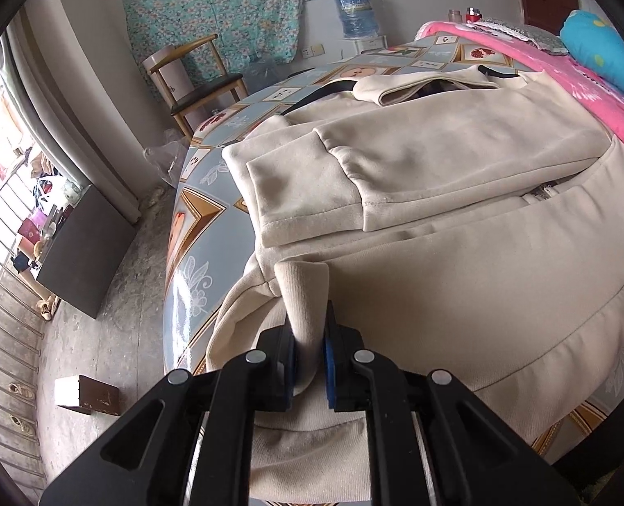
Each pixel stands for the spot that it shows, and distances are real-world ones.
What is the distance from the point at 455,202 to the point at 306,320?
0.362ft

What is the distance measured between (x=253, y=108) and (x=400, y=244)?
384mm

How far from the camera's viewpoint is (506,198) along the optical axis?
0.127 meters

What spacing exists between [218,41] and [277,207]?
186.8cm

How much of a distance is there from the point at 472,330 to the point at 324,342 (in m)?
0.073

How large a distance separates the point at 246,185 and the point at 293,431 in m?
0.188

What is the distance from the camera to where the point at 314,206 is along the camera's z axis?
0.153 m

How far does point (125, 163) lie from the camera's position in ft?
3.901

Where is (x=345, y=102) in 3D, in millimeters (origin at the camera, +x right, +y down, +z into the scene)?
(41, -184, 265)

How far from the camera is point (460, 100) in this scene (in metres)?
0.204

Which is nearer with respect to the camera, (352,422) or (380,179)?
(352,422)

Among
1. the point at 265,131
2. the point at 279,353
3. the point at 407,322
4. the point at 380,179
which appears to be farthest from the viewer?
the point at 265,131

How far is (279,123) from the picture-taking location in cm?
25.6

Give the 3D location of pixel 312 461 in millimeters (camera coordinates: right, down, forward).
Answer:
(0, 101, 91)

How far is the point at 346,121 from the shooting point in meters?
0.212

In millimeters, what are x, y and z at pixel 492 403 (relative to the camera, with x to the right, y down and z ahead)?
(84, 70, 78)

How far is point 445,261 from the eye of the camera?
11.9cm

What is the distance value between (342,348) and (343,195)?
97mm

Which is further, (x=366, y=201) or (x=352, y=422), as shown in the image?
(x=366, y=201)

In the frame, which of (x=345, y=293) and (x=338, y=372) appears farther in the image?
(x=345, y=293)

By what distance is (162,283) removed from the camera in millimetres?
883

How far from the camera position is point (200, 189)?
0.859 feet

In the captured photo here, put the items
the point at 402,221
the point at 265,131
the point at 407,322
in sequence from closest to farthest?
the point at 407,322 < the point at 402,221 < the point at 265,131
